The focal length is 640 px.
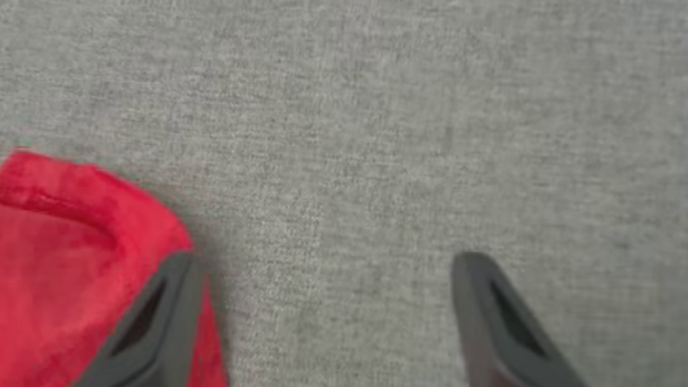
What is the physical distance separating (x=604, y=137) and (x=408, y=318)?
0.07 metres

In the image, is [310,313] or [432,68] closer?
[310,313]

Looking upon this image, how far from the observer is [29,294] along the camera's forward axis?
158mm

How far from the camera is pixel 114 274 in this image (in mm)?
162

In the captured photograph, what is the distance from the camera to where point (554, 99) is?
0.577 ft

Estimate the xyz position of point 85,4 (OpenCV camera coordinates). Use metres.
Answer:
(-0.085, -0.062, 0.209)

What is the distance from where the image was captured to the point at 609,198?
0.16m

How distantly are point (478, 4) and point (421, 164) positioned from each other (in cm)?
5.4

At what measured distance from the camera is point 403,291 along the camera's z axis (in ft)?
0.52

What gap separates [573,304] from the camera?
0.15 meters

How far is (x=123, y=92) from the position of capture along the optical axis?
7.56 inches

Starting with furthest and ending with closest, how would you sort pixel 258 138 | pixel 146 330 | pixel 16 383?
pixel 258 138 > pixel 16 383 > pixel 146 330

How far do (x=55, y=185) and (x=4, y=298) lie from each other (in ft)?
0.11

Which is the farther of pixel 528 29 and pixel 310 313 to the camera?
pixel 528 29

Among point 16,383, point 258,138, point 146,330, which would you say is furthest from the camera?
point 258,138

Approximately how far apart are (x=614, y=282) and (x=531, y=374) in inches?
3.35

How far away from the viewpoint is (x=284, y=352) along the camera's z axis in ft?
0.52

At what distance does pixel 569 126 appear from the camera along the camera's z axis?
0.17 metres

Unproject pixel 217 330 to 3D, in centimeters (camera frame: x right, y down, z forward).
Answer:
(-3.2, 3.5, 15.9)

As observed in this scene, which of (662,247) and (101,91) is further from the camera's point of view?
(101,91)

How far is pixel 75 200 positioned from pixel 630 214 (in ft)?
0.48

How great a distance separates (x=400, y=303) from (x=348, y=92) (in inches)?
2.46

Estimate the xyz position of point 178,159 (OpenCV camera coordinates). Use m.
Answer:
(-0.047, -0.010, 0.180)
